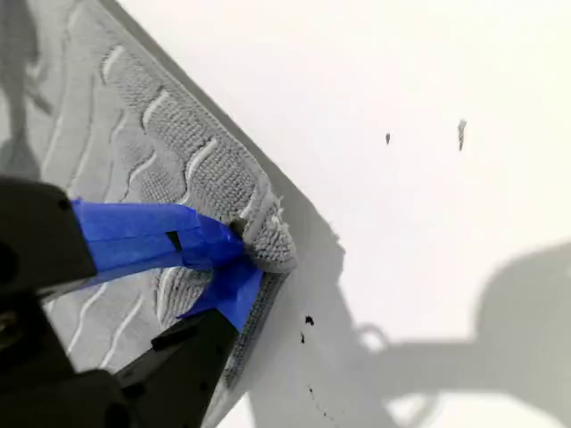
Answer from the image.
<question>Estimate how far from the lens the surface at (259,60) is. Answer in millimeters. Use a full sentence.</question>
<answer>The surface at (259,60) sits 152mm from the camera.</answer>
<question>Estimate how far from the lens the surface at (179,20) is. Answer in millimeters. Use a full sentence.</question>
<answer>The surface at (179,20) sits 166mm from the camera.</answer>
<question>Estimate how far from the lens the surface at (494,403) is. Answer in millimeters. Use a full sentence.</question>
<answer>The surface at (494,403) sits 134mm from the camera.</answer>
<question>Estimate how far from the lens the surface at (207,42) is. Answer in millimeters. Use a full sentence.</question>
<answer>The surface at (207,42) sits 161mm from the camera.</answer>
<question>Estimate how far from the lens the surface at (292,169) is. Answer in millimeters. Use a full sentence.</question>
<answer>The surface at (292,169) sits 154mm from the camera.</answer>
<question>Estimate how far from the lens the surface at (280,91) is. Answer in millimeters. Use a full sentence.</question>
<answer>The surface at (280,91) sits 151mm from the camera.</answer>
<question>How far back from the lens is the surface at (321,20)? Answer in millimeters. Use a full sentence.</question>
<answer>Seen from the camera, the surface at (321,20) lies at a depth of 139mm.</answer>
